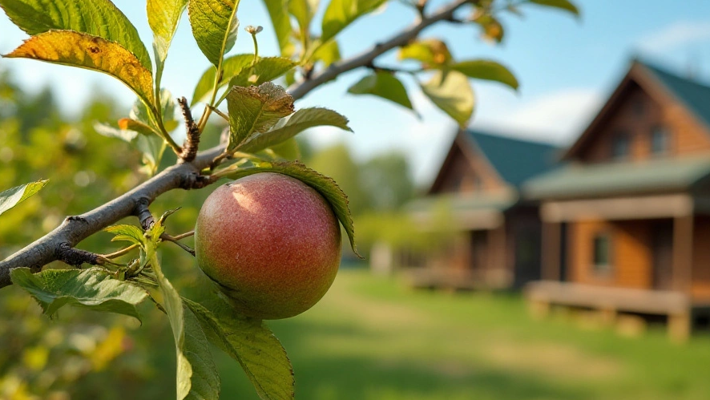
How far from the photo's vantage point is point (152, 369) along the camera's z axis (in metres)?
2.90

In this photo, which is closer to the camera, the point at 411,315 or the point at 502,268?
the point at 411,315

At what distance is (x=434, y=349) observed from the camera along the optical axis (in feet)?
32.7

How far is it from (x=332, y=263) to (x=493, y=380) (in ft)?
25.9

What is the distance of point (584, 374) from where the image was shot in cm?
852

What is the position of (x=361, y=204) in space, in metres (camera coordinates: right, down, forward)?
(0.45, 0.29, 44.16)

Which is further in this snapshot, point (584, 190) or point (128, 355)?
point (584, 190)

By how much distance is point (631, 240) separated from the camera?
47.3ft

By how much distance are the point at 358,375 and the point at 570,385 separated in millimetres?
2786

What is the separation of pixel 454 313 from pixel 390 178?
3664 cm

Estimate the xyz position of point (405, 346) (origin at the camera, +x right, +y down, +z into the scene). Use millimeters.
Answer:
(860, 2469, 10225)

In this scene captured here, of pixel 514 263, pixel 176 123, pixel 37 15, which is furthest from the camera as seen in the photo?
pixel 514 263

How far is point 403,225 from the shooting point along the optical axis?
23153 mm

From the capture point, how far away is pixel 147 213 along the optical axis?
26.1 inches

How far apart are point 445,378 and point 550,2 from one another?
23.1ft

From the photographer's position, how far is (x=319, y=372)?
807 cm

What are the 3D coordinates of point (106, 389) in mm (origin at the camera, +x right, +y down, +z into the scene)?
(-1215, 924, 3002)

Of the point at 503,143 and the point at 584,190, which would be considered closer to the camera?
the point at 584,190

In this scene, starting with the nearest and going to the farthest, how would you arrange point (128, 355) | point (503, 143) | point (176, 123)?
point (176, 123) < point (128, 355) < point (503, 143)

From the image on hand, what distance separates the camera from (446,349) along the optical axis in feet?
32.8

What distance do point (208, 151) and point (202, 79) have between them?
5.5 inches

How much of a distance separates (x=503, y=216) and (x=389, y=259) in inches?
461

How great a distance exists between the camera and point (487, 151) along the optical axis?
21.5 meters
